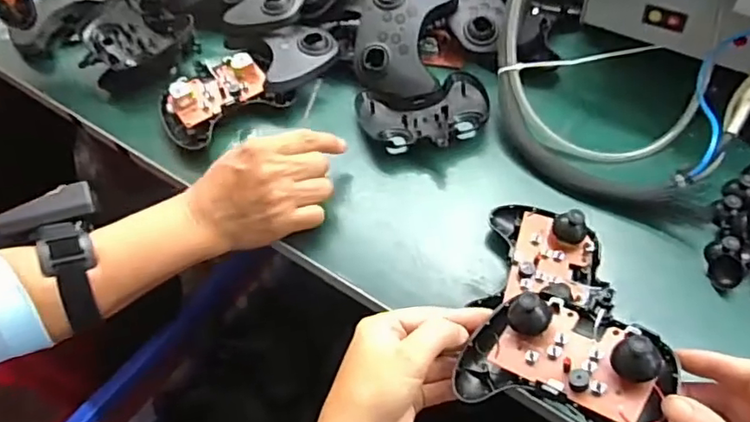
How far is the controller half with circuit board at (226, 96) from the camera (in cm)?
55.9
